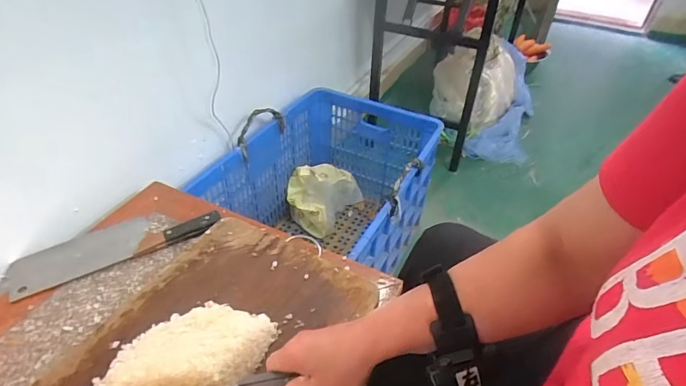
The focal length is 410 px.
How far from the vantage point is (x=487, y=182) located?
5.293ft

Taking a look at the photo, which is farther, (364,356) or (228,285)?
(228,285)

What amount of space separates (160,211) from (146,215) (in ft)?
0.074

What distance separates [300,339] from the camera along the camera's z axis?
368 mm

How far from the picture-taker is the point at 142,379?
0.431 metres

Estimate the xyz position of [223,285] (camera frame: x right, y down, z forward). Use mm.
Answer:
(-164, 127, 561)

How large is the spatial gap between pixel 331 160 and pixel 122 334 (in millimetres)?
999

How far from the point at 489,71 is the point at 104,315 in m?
1.920

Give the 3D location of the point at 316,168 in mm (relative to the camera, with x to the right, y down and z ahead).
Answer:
(-87, -82, 1339)

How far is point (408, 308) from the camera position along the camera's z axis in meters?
0.349

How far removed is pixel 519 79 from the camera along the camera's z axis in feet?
6.868

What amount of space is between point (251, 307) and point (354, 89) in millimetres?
1309

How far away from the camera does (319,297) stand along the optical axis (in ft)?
1.817

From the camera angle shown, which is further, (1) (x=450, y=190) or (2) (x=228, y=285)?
(1) (x=450, y=190)

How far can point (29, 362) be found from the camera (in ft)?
1.660

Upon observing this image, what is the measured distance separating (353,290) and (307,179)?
73.0 centimetres

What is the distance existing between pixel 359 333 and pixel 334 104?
0.977 metres

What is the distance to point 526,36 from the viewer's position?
2516 mm

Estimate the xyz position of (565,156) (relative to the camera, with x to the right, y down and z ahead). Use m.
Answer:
(1.001, -0.165, 1.838)

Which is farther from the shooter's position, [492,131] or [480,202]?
[492,131]

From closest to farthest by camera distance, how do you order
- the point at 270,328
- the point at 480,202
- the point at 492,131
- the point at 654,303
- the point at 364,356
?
the point at 654,303 → the point at 364,356 → the point at 270,328 → the point at 480,202 → the point at 492,131

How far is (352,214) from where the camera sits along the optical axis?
1363 mm

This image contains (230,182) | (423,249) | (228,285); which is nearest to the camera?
(228,285)
